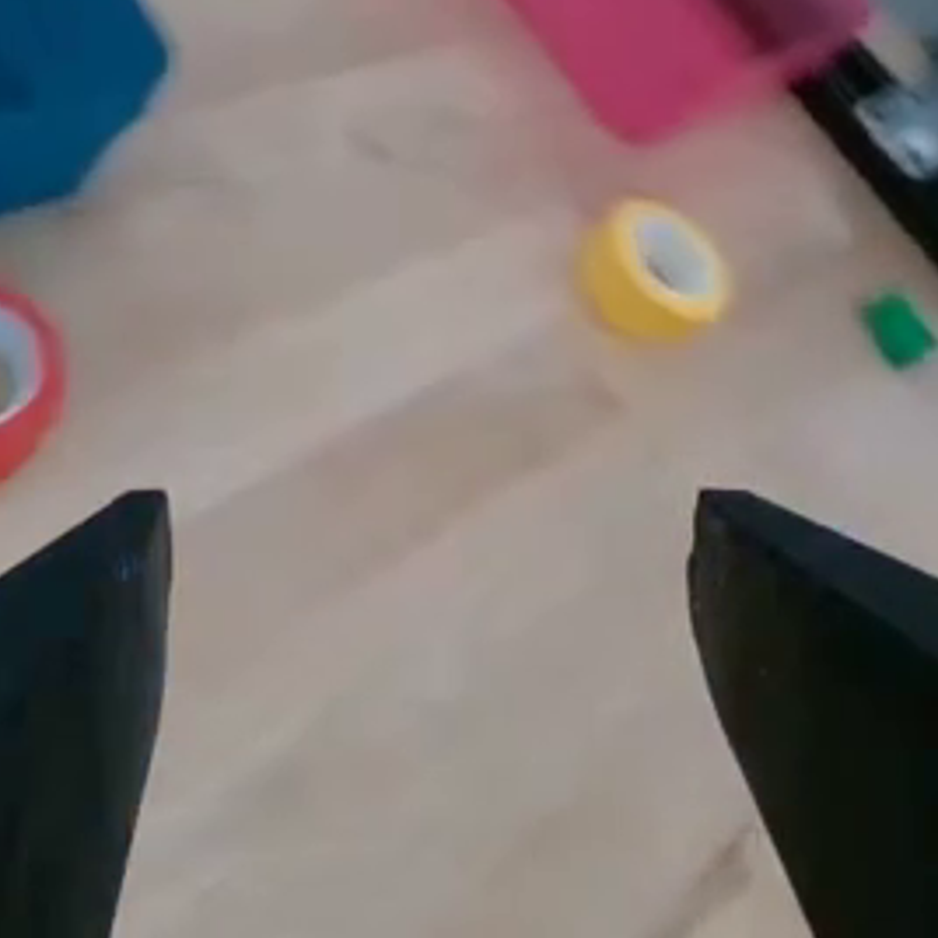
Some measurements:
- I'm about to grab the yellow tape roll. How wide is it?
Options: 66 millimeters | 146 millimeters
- 66 millimeters
